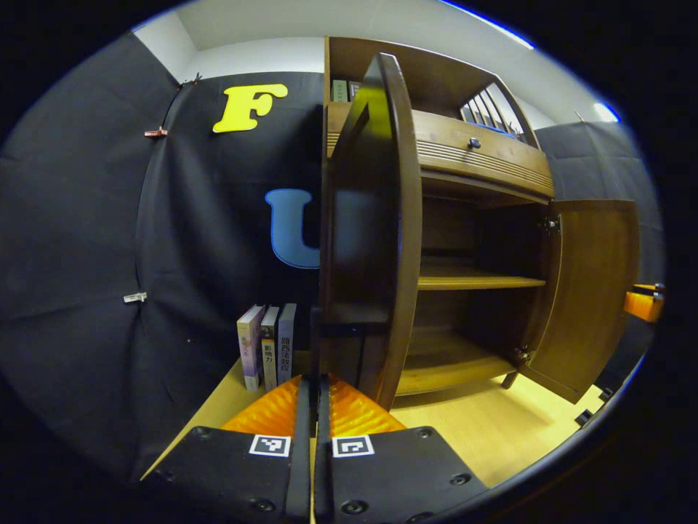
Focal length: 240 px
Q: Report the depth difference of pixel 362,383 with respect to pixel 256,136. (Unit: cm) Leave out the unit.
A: -56.4
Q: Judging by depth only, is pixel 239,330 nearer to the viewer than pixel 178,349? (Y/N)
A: Y
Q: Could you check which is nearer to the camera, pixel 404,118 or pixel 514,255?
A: pixel 404,118
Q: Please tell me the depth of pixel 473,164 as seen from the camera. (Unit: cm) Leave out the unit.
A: 37.4
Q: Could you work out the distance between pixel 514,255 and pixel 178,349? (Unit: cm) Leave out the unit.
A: 127.9
